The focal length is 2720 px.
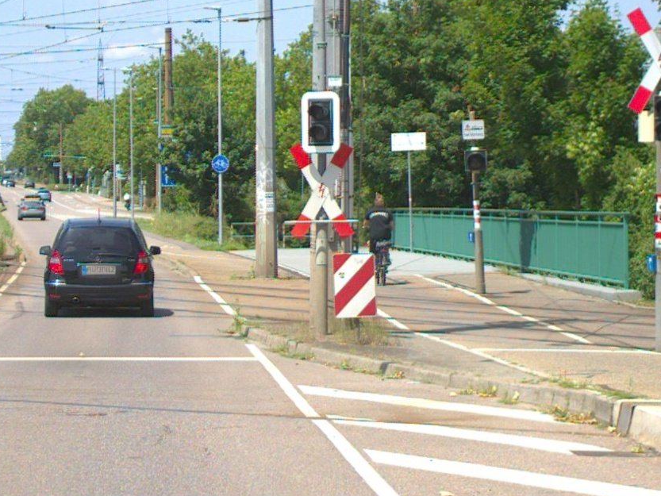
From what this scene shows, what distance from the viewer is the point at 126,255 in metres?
42.3

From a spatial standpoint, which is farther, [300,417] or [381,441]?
[300,417]

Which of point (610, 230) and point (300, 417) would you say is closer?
point (300, 417)

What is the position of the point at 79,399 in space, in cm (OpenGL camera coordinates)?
(-228, -137, -2468)

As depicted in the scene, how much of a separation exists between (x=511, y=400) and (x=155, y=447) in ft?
20.5

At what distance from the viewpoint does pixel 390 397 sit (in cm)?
2516

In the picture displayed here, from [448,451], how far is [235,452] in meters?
1.54

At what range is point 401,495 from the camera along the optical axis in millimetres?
15891

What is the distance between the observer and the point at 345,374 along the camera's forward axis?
28.6 meters

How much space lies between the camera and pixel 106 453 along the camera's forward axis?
61.3 feet

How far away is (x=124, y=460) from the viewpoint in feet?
59.0

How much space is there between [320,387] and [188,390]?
1.41 m

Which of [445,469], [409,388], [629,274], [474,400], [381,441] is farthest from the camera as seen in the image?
[629,274]

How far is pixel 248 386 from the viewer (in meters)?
26.7

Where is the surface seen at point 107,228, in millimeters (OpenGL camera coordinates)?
(-3481, 306, -42422)

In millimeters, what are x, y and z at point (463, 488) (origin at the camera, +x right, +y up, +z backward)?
(793, -1426, -16282)

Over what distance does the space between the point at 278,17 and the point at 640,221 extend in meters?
11.4

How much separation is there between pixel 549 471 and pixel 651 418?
3379 mm

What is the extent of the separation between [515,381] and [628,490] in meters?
9.36

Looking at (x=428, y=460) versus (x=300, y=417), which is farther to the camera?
(x=300, y=417)

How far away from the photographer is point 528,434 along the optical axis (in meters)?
20.8

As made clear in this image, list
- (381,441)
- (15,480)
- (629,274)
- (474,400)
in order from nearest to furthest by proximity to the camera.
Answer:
(15,480) → (381,441) → (474,400) → (629,274)

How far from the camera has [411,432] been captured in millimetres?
20611
